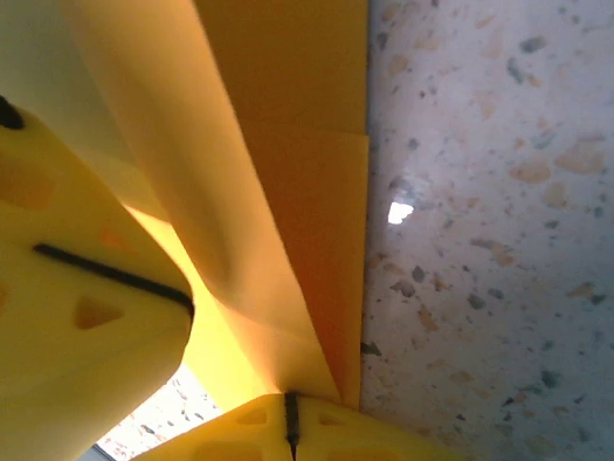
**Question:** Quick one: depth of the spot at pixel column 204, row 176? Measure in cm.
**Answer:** It's roughly 6.1 cm from the lens.

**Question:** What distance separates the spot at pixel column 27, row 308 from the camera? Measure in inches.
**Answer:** I'd say 1.9 in.

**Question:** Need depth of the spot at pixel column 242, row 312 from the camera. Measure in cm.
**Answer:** Estimated at 7.7 cm.

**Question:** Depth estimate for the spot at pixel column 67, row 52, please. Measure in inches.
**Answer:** Around 3.3 in.

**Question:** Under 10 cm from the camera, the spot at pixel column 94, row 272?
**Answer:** yes

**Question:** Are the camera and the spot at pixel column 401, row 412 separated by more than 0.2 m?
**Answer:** no

